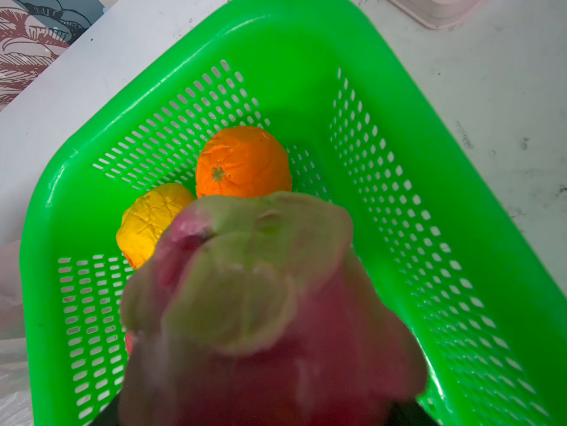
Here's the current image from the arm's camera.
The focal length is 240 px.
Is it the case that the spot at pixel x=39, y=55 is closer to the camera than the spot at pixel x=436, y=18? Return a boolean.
False
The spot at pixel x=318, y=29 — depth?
4.9 in.
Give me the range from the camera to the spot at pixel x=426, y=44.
7.7 in.
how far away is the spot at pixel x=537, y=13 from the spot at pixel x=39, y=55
23.8 in.
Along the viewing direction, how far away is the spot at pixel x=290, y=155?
8.5 in.
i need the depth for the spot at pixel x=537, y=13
7.1 in.
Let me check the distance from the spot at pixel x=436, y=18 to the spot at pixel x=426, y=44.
0.6 in.
